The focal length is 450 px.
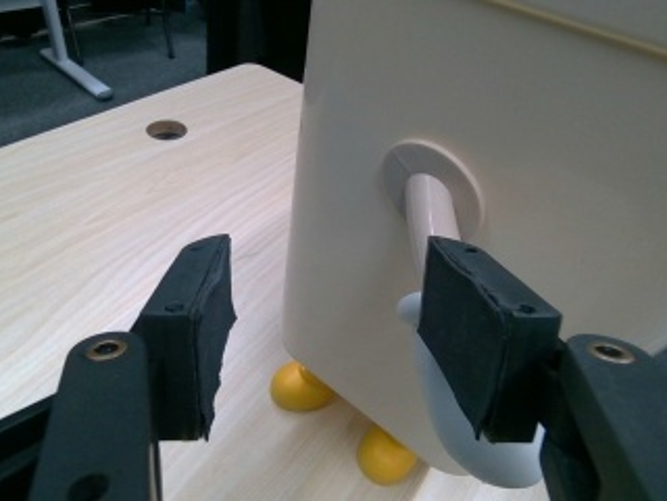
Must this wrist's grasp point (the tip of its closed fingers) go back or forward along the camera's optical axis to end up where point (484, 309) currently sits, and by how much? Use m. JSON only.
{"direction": "back", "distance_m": 0.035}

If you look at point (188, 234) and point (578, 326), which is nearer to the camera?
point (578, 326)

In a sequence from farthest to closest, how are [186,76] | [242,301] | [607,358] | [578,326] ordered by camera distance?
[186,76] > [242,301] > [578,326] > [607,358]

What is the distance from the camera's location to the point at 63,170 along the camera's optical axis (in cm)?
45.5

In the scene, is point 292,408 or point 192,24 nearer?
point 292,408

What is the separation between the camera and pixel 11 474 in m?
0.057

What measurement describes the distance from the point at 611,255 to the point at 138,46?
248.4 centimetres

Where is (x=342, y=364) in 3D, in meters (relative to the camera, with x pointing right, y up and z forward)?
(0.004, -0.059, 0.235)

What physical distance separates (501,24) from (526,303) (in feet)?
0.236

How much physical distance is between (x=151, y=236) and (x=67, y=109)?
1.594m

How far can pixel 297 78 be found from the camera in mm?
1683

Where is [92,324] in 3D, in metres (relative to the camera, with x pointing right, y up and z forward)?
(-0.187, -0.058, 0.333)

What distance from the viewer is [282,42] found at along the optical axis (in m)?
1.646

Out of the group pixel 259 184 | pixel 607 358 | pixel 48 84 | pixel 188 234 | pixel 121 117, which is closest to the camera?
pixel 607 358

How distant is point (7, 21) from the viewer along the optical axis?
193.9 centimetres

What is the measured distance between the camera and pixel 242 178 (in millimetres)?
503

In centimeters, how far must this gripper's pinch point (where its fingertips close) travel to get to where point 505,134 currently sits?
6.2

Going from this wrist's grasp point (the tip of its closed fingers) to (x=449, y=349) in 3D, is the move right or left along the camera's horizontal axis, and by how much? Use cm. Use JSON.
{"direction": "right", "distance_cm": 2.4}

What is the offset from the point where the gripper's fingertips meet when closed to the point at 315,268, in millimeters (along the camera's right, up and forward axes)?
(-7, -1, 93)

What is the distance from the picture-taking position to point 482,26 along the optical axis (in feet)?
0.374

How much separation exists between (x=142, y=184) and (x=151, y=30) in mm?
2305

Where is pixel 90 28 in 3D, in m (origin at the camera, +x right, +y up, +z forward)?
(-1.262, 1.156, 2.225)

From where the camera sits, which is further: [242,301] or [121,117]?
[121,117]

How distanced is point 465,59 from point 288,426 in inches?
10.36

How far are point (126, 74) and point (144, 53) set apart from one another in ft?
0.817

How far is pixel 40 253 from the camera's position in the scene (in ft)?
1.219

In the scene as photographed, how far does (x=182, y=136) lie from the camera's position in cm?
54.1
